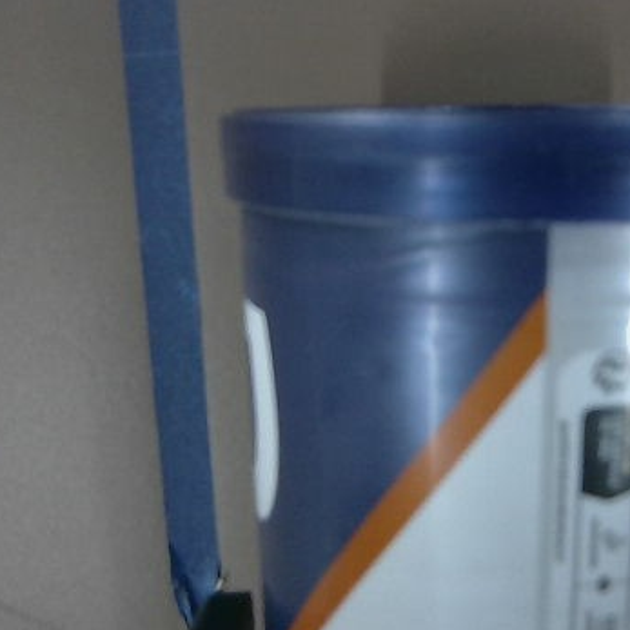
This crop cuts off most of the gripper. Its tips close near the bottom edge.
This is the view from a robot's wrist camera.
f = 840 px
the can near (585,409) fingertip range: 88 mm
